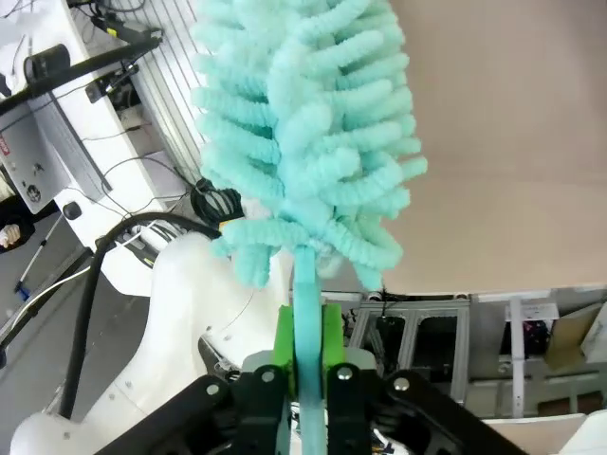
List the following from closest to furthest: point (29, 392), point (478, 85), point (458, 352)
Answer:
1. point (478, 85)
2. point (458, 352)
3. point (29, 392)

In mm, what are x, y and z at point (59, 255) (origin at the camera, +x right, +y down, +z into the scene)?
(-1717, 142, 1979)

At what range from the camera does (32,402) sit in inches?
60.98

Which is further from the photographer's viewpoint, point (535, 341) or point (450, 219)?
point (535, 341)

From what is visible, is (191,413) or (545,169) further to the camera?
(545,169)

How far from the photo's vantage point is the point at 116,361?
6.977ft

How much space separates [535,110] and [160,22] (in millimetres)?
722

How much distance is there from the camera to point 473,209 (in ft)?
1.549

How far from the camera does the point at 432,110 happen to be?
0.411 meters

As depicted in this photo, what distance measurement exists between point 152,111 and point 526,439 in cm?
171.3

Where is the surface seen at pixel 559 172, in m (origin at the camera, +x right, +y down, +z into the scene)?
(0.360, -0.088, 0.381)

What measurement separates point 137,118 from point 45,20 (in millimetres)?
389

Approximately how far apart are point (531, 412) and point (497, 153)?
102.52 inches

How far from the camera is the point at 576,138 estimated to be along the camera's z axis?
1.124 ft

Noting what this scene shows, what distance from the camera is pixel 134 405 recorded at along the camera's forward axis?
0.368m

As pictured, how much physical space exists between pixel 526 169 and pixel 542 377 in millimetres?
2143

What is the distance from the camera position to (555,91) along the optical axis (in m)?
0.323

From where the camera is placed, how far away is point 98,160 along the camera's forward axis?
0.780 meters

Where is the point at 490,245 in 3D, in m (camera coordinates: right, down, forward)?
(0.303, 0.016, 0.495)

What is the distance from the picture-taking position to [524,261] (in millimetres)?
485

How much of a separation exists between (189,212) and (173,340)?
532mm

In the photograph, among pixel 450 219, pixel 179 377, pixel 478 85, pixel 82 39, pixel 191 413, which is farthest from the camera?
pixel 82 39
